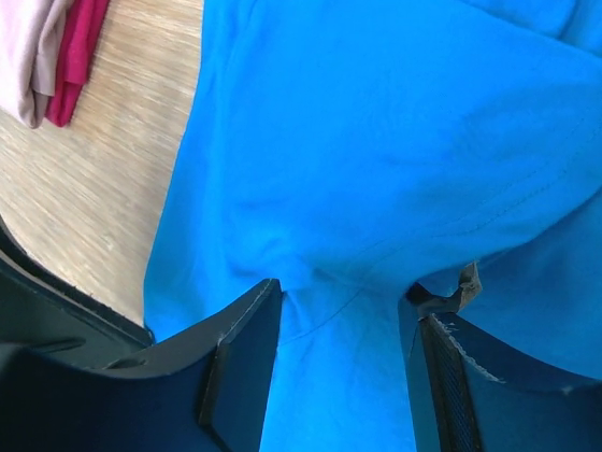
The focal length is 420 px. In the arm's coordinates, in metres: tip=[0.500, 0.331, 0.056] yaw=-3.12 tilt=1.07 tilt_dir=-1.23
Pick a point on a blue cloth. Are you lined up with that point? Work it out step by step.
Blue cloth: pixel (385, 138)
Going straight down, the gripper lands at: (363, 293)
Gap right in the picture ≈ 0.011 m
Gap up in the picture ≈ 0.061 m
Picture right, in the arm's axes = (cos(yaw), sin(yaw)) = (cos(-3.12), sin(-3.12)) = (-1.000, -0.022)
Picture up, in the arm's axes = (-sin(yaw), cos(yaw)) = (0.022, -1.000)
Move = gap right × picture right + gap up × picture up = 0.011 × (-1.000, -0.022) + 0.061 × (0.022, -1.000) = (-0.010, -0.061) m
Goal = tip + move = (0.500, 0.331) + (-0.010, -0.061) = (0.490, 0.270) m
Length of the move = √((-0.010)² + (-0.061)²) = 0.062 m
Lined up (within 0.02 m)? 0.062 ≥ 0.02, so no
